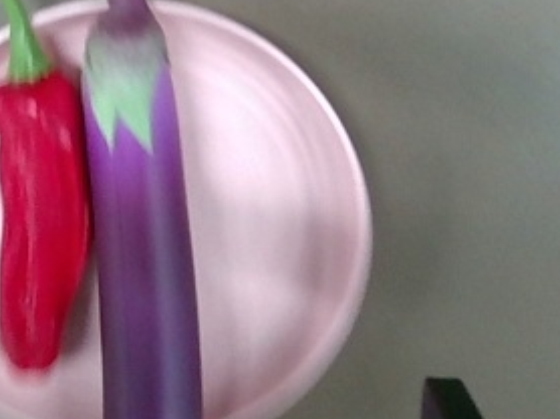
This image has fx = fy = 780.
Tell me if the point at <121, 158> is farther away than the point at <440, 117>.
nope
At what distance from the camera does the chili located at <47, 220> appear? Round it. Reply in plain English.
30 cm.
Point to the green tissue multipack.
I don't see a green tissue multipack.
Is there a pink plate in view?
yep
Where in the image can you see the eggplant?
<148, 303>
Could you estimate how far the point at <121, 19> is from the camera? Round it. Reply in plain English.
It's roughly 29 cm from the lens.
